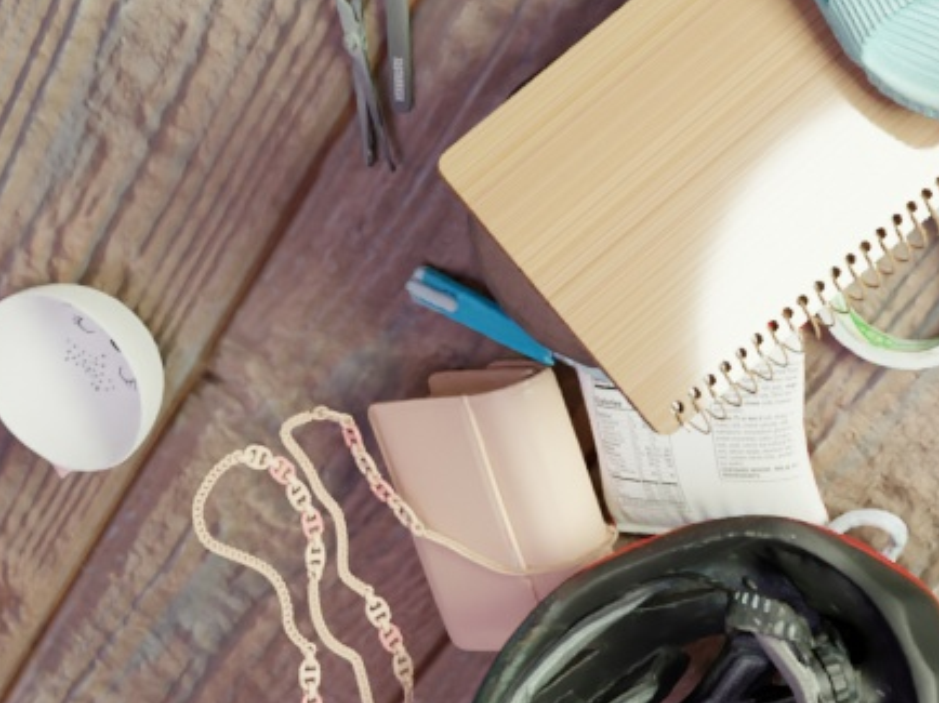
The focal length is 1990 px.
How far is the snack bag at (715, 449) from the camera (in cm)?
102.7
